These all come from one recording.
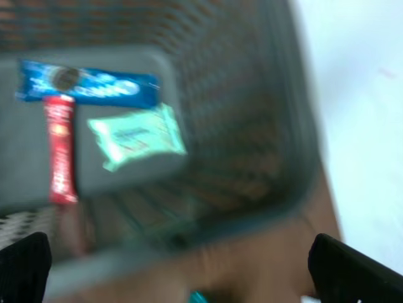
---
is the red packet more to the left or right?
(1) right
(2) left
(2)
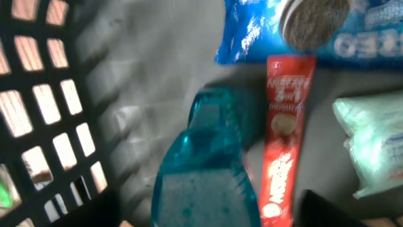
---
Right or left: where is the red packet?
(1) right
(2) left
(1)
